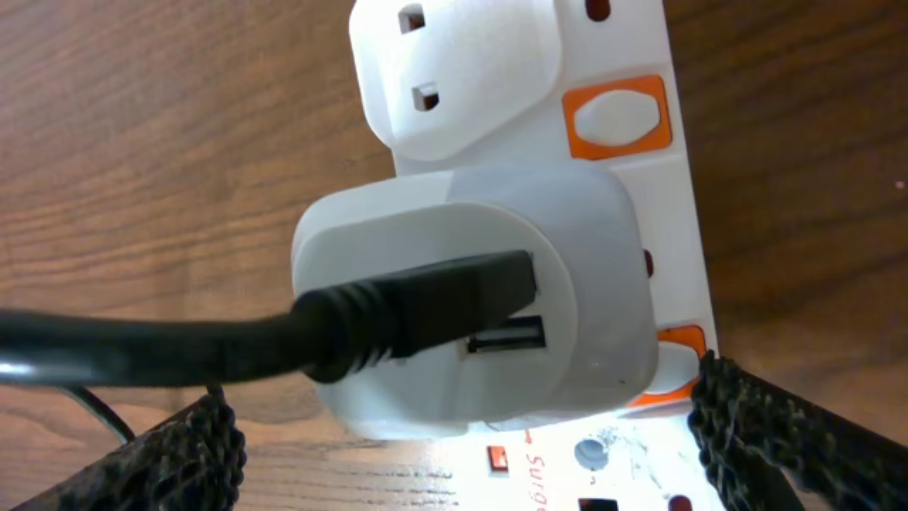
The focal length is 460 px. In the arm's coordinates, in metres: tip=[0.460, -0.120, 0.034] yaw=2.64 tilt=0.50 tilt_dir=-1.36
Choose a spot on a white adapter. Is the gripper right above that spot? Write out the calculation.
White adapter: at (405, 222)
Spot straight below the gripper: (448, 422)
Gap right in the picture ≈ -0.001 m
Gap up in the picture ≈ 0.041 m
Picture right, in the arm's axes = (cos(yaw), sin(yaw)) = (cos(2.64), sin(2.64)) = (-0.877, 0.481)
Picture up, in the arm's axes = (-sin(yaw), cos(yaw)) = (-0.481, -0.877)
Move = gap right * picture right + gap up * picture up = -0.001 * (-0.877, 0.481) + 0.041 * (-0.481, -0.877) = (-0.019, -0.036) m
Target = tip + move = (0.460, -0.120) + (-0.019, -0.036) = (0.441, -0.156) m
Distance to move = sqrt((-0.019)^2 + (-0.036)^2) = 0.041 m
Lined up (within 0.02 m)? 0.041 >= 0.02, so no
